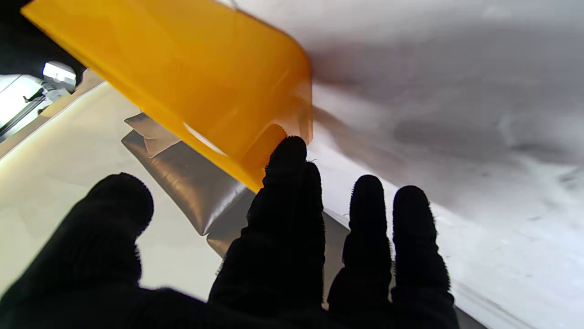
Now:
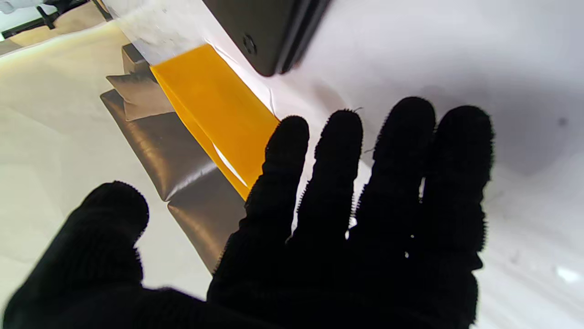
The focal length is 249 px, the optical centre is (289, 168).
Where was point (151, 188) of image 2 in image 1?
[185, 223]
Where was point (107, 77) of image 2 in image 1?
[126, 120]
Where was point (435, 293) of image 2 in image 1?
on the gripper
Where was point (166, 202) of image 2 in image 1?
[204, 235]
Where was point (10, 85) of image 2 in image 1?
[43, 155]
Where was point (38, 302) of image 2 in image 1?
on the gripper
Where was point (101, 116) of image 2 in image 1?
[125, 160]
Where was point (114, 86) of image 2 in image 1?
[132, 127]
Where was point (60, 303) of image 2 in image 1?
on the gripper
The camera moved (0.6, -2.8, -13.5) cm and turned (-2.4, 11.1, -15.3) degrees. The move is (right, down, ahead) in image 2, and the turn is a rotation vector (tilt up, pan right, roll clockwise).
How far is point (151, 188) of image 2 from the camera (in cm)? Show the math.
Same point in image 1: (185, 223)
Lens distortion: small
Corrected for the turn = (185, 223) rotated by (2.4, -11.1, 15.3) degrees = (113, 179)
Shift in x = 113 - 151 = -38 px
Pixels from centre = 113 - 289 = -176 px
Depth = (focal length * move right - pixels from centre * move ahead) / shift = (249 * 0.6 - (-176) * (-13.5)) / (-38) = (149.4 - 2376) / (-38) = -2226.6 / (-38) = 58.6 cm
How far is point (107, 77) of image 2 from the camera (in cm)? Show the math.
Same point in image 1: (126, 120)
Lens distortion: small
Corrected for the turn = (126, 120) rotated by (2.4, -11.1, 15.3) degrees = (68, 44)
Shift in x = 68 - 107 = -39 px
Pixels from centre = 68 - 289 = -221 px
Depth = (focal length * move right - pixels from centre * move ahead) / shift = (249 * 0.6 - (-221) * (-13.5)) / (-39) = (149.4 - 2983.5) / (-39) = -2834.1 / (-39) = 72.7 cm
